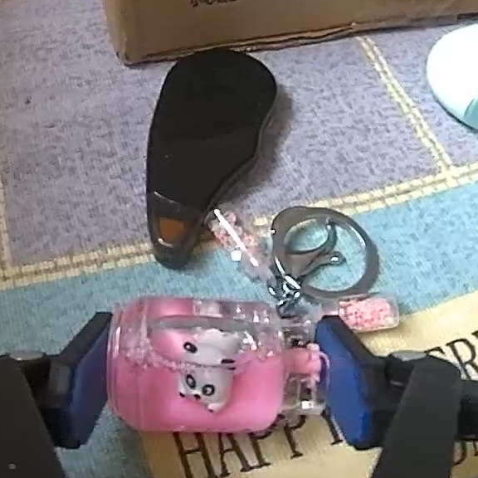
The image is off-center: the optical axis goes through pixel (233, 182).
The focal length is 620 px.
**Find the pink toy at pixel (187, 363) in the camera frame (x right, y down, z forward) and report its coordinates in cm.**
(-0.7, 3.9, 12.8)

